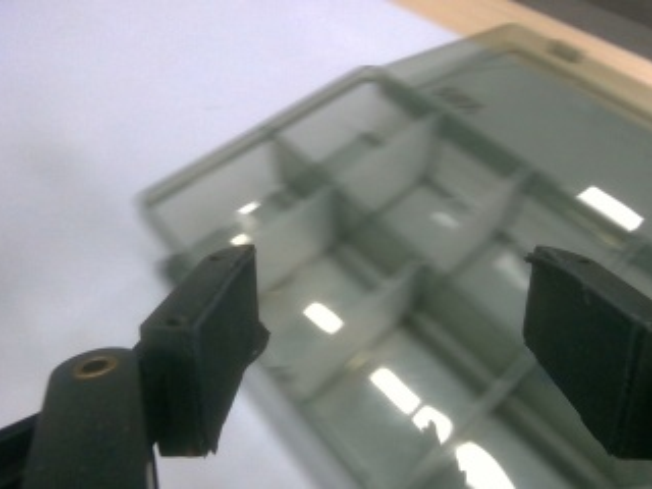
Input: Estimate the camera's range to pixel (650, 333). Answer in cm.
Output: about 6.4 cm
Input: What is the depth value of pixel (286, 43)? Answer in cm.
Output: about 30.8 cm
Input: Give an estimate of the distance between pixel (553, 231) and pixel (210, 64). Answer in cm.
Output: about 23.8 cm
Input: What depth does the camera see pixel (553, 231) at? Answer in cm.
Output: about 19.3 cm
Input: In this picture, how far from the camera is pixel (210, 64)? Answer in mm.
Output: about 300 mm
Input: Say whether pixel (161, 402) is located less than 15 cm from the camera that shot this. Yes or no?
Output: yes
